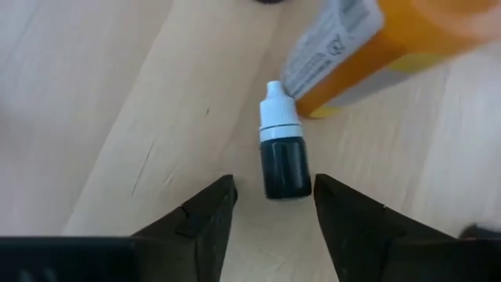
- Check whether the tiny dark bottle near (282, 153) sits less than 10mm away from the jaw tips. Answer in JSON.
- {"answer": false}
